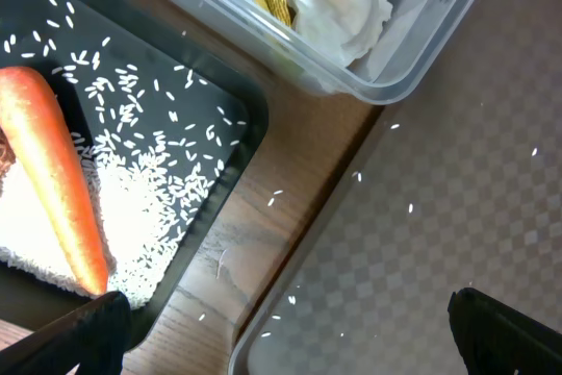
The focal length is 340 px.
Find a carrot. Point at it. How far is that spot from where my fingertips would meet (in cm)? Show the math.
Where the fingertips would meet: at (288, 307), depth: about 9.5 cm
Carrot: at (51, 172), depth: about 19.2 cm
Forward = object depth - fingertip depth = 19.2 - 9.5 = 9.7 cm
Right of the fingertips: about -13.7 cm
Down from the fingertips: about -4.3 cm
Distance = sqrt(forward^2 + right^2 + down^2) = sqrt(9.7^2 + (-13.7)^2 + (-4.3)^2) = 17.3 cm
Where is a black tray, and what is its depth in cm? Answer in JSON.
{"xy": [238, 116], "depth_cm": 22.9}
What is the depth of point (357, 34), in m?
0.225
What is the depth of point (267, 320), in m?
0.255
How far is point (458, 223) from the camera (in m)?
0.270
